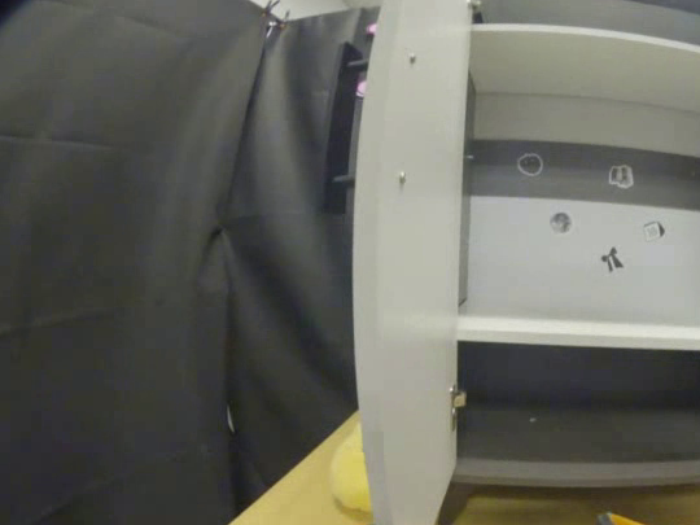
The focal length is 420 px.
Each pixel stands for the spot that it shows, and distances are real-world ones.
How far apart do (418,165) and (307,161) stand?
72.5 centimetres

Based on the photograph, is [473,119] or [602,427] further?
[473,119]

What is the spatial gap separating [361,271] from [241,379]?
2.926 ft

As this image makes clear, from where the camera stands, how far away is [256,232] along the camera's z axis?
1.00m

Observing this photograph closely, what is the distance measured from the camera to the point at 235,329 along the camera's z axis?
994 mm

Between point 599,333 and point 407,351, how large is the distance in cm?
25.1

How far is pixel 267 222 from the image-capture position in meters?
0.99

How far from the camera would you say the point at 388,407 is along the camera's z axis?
238mm

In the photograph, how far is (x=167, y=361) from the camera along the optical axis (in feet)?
2.73

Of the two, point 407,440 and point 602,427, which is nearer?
point 407,440

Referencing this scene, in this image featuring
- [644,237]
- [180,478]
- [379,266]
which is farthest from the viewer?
[180,478]

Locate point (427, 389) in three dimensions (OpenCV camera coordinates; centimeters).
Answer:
(6.1, 12.0, 32.4)

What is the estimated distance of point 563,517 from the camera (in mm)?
426

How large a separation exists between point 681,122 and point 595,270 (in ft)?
1.24

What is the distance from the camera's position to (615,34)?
0.41 m

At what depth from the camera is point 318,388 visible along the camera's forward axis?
3.129 feet

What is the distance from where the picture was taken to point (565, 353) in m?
0.63

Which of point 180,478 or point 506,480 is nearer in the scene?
point 506,480

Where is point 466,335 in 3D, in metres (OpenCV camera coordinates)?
(0.129, 0.092, 0.443)

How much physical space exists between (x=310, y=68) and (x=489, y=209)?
68.7 centimetres

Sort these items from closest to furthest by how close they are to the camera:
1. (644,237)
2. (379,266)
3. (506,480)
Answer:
(379,266) → (506,480) → (644,237)

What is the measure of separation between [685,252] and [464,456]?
21.88 inches

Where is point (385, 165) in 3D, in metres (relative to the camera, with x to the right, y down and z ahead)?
(0.017, -0.063, 0.230)
